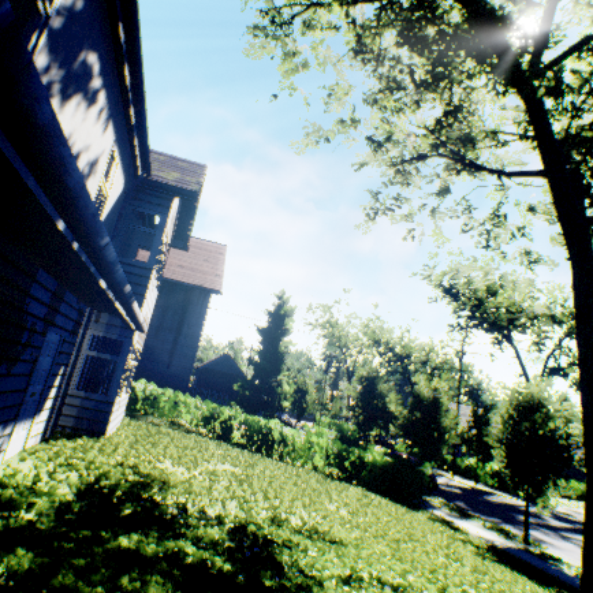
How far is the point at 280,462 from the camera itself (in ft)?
62.0

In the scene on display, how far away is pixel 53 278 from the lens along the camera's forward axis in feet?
22.5

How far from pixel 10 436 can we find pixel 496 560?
1371 centimetres

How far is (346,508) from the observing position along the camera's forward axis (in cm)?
1356

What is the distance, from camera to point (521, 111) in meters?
15.5

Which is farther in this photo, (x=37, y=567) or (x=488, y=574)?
(x=488, y=574)

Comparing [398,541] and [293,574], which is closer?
[293,574]

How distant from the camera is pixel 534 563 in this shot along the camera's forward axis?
50.9ft

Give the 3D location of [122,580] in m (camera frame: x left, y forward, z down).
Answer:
(1.69, 4.26, 2.68)

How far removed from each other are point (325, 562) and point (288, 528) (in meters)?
1.74

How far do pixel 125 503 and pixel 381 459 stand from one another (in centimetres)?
1749

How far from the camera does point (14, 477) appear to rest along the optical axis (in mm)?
6268

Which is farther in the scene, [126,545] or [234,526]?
[234,526]

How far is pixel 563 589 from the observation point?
1302cm

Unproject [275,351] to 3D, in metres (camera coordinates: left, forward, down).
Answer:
(2.52, 46.61, 5.63)

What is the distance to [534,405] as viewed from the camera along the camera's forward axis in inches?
741

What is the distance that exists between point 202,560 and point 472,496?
29129mm

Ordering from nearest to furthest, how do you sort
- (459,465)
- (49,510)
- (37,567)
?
(37,567) → (49,510) → (459,465)

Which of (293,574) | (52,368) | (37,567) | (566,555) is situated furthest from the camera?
(566,555)

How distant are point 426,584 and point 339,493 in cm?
829

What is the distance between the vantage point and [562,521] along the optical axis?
28.3 m

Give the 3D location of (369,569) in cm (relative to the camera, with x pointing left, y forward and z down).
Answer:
(-112, 758, 437)

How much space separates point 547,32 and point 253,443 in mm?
17910
